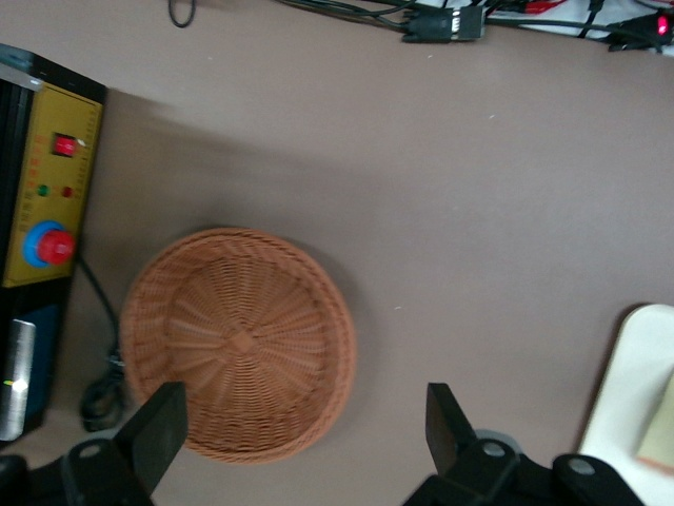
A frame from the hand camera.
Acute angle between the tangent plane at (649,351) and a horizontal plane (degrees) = 1
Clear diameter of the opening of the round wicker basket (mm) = 273
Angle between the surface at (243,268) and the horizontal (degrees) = 2
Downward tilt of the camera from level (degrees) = 81
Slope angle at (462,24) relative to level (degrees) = 13
